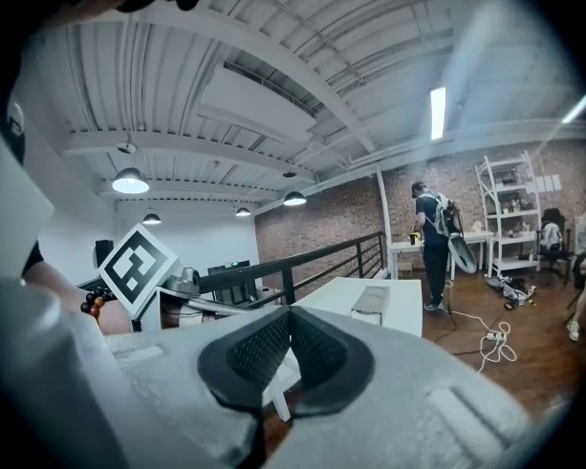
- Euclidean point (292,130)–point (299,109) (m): 0.4
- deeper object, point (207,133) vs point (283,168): point (283,168)
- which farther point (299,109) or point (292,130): point (292,130)
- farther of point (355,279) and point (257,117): point (257,117)
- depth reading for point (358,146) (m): 2.7
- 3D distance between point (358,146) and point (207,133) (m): 2.9
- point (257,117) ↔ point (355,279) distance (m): 2.0
